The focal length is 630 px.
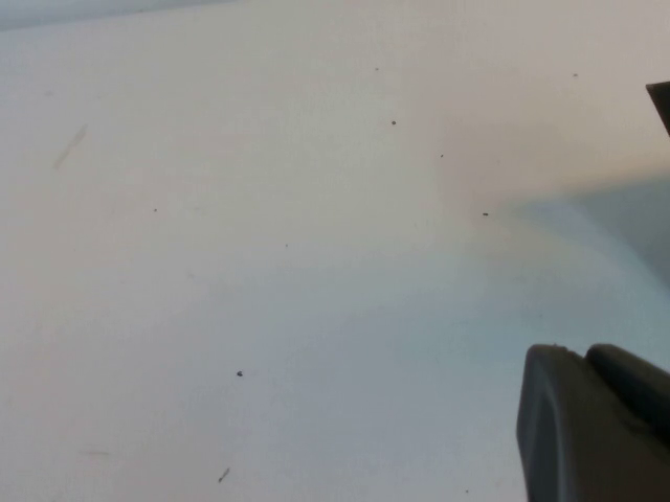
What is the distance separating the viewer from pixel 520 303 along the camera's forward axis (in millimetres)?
284

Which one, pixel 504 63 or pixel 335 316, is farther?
pixel 504 63

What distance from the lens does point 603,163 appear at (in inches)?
13.39

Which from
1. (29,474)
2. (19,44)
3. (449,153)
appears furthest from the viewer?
(19,44)

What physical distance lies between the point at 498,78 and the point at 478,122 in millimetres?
48

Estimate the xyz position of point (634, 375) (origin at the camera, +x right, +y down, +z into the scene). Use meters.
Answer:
(0.047, 0.018, 0.098)

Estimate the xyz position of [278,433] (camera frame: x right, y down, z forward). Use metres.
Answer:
(-0.021, 0.071, 0.258)

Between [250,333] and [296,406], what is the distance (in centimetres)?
4.7

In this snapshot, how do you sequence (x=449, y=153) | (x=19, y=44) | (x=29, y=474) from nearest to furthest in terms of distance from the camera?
(x=29, y=474) → (x=449, y=153) → (x=19, y=44)

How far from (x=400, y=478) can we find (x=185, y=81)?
0.321 metres

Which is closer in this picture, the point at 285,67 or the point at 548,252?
the point at 548,252

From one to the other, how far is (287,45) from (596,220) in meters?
0.263

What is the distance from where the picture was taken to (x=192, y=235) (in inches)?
13.54

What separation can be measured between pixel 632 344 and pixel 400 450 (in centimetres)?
10.5

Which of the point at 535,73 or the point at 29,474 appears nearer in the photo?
the point at 29,474

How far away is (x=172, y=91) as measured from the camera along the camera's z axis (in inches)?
17.28

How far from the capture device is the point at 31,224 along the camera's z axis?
0.366 meters

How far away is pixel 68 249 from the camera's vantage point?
0.349 meters

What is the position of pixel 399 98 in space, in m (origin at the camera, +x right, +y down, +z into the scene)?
(0.044, -0.103, 0.406)

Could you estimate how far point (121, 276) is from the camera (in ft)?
1.085

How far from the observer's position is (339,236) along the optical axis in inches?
12.96

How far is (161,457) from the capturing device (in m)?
0.259

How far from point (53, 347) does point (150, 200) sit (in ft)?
0.336
